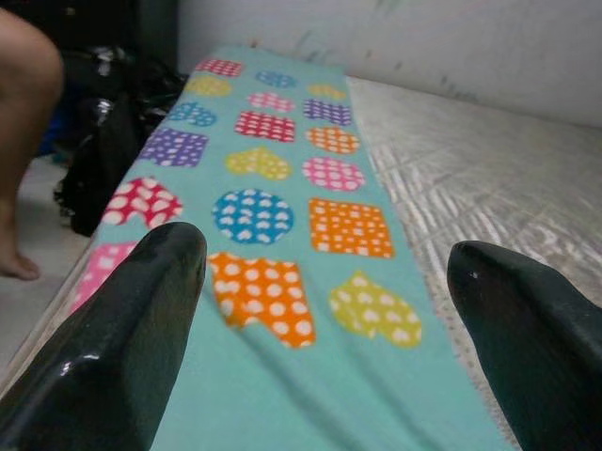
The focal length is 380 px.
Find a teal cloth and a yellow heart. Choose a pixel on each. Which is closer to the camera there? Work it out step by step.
Teal cloth: pixel (350, 390), depth ≈ 38.9 cm
Yellow heart: pixel (367, 309), depth ≈ 48.6 cm
Compare the depths: 38.9 < 48.6
Closer: teal cloth
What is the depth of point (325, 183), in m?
0.716
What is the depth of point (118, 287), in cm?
6.7
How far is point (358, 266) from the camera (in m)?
0.550
